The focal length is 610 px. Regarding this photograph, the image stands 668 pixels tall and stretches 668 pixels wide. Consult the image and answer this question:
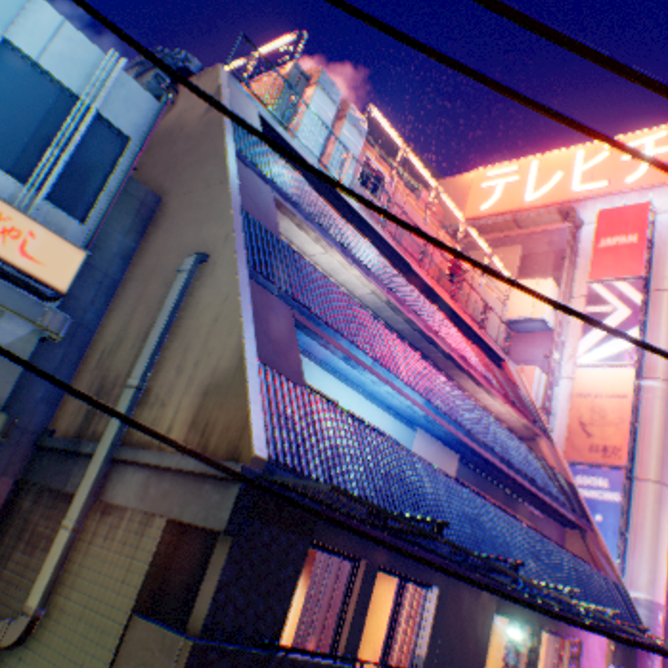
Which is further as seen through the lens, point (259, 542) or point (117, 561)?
point (117, 561)

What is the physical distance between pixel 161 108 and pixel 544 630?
16.3 meters

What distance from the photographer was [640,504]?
24179mm

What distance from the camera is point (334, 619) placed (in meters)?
10.8

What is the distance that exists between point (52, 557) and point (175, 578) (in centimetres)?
182

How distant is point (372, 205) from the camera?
2875 mm

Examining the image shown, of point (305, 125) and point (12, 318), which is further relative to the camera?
point (305, 125)

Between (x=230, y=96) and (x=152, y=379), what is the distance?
315 inches

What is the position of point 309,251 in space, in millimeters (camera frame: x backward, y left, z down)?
(-15552, 572, -2124)

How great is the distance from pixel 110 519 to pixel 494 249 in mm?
28483

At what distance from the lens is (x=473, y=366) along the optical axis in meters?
19.7

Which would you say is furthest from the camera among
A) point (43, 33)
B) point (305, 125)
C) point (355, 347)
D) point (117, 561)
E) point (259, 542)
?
point (305, 125)

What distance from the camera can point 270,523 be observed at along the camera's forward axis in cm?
776

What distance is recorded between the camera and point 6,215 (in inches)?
315

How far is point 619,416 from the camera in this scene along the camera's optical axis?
25383 millimetres

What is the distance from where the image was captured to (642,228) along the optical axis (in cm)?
2874

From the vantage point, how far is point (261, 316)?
9805mm

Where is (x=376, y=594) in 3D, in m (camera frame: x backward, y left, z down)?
(-11.81, -0.85, 4.92)

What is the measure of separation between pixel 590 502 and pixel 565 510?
19.2 ft

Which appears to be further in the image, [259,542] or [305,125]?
[305,125]

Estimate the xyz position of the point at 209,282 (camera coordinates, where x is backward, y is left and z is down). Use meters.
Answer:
(-10.09, 1.98, -0.87)

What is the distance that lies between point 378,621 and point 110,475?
5946 mm

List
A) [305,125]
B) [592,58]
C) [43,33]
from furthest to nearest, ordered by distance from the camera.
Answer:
[305,125] → [43,33] → [592,58]
